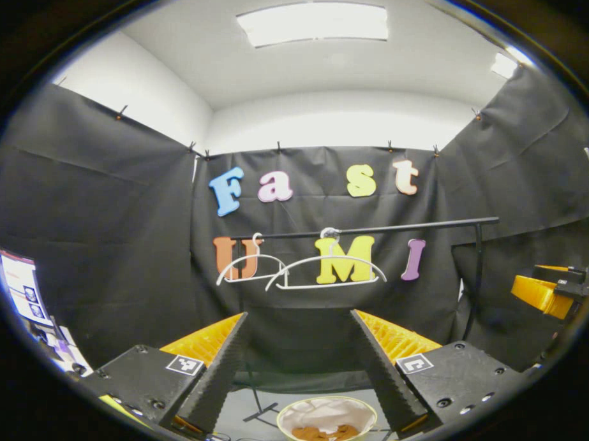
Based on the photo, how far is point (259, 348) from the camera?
1003 mm

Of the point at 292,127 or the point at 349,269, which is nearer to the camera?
the point at 349,269

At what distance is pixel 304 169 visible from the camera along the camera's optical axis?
1250mm

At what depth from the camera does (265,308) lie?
1.042m

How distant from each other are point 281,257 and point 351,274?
0.397m

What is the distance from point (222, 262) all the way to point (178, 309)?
461 mm

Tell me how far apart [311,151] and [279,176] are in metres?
0.283

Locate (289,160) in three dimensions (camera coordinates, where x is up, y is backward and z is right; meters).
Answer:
(0.445, -1.288, -0.035)

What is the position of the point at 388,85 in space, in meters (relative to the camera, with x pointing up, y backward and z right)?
(1.764, -1.653, 1.048)

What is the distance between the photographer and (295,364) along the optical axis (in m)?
0.951

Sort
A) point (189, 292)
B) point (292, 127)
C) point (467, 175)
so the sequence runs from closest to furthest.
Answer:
1. point (467, 175)
2. point (189, 292)
3. point (292, 127)

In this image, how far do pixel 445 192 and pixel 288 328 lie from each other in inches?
51.60

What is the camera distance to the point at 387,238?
3.427 ft

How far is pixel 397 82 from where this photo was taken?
1.545 m

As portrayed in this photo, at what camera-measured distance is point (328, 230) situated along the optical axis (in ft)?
1.863

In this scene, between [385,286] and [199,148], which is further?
[199,148]

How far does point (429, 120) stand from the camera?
4.353 ft

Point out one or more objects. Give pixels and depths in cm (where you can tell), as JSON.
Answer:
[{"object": "brown clothes", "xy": [307, 433]}, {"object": "rail", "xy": [380, 229], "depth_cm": 48.9}, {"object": "hamper", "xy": [283, 423]}]
